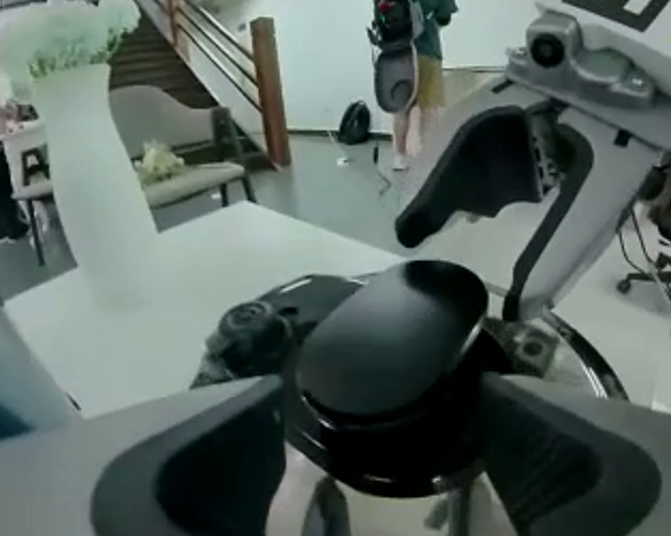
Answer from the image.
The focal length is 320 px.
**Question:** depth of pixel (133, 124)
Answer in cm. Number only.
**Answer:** 101.8

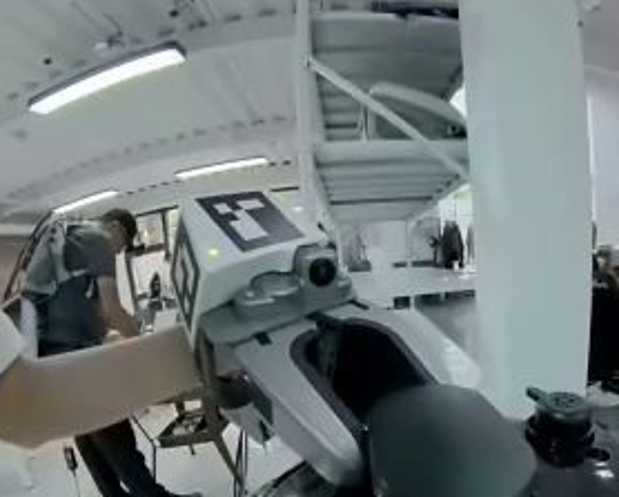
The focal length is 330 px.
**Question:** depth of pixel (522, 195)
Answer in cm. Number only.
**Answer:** 67.9

